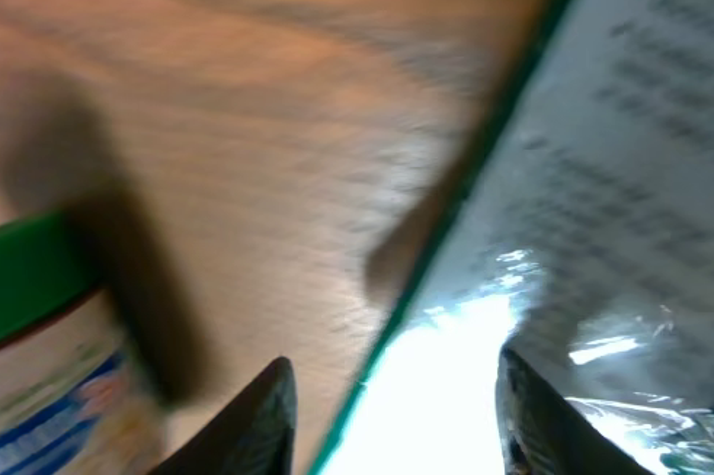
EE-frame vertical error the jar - Down by 0.016 metres.
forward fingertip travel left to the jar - 0.011 metres.
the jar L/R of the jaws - Left.
